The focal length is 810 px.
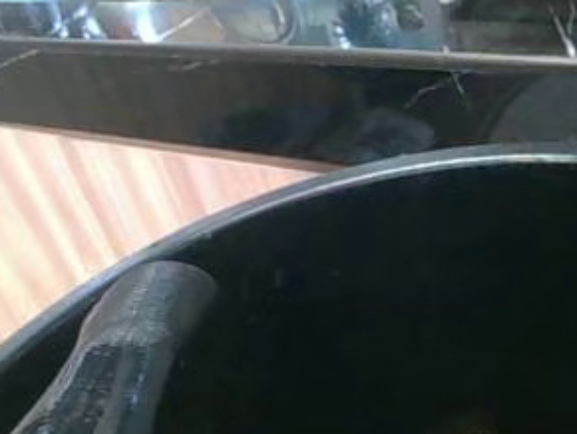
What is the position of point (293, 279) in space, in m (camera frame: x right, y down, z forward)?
(0.002, 0.022, 0.286)

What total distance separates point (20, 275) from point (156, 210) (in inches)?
13.97

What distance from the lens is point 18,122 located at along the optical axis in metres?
0.876

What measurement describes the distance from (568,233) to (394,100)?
30.2 cm

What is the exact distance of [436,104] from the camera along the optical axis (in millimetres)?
522

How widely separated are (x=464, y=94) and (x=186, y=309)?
0.443 m

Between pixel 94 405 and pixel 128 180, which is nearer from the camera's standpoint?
pixel 94 405

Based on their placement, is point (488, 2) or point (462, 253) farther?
point (488, 2)

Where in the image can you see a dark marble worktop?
(199, 72)

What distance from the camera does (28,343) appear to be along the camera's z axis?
260mm

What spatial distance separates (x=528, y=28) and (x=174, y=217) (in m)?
0.441

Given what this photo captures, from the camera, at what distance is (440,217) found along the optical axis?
0.885ft

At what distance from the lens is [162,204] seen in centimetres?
82.3

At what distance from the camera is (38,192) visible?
950 millimetres

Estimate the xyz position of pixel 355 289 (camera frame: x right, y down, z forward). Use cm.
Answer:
(2.4, 2.6, 28.9)

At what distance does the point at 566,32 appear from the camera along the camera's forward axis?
1.559 ft

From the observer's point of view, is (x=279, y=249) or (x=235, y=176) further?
(x=235, y=176)

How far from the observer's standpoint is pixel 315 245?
0.280m
